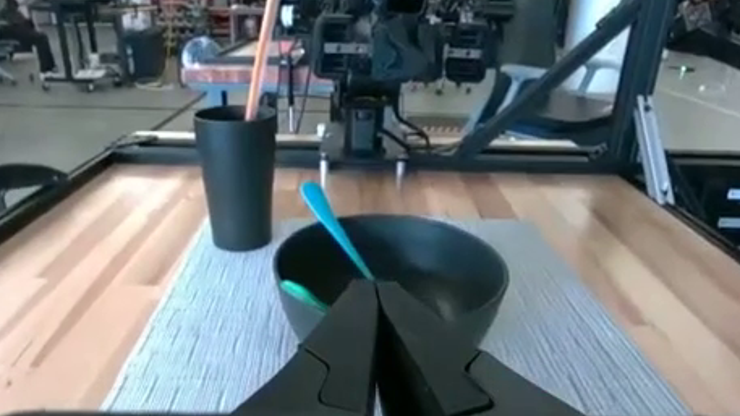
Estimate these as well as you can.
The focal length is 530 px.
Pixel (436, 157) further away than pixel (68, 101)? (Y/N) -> N
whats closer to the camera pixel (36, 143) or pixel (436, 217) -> pixel (436, 217)
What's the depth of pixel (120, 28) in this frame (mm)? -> 4277mm
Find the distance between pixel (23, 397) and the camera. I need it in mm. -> 314mm
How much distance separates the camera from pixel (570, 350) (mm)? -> 386mm
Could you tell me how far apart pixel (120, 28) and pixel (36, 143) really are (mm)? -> 1367mm
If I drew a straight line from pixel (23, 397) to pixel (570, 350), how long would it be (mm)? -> 373mm
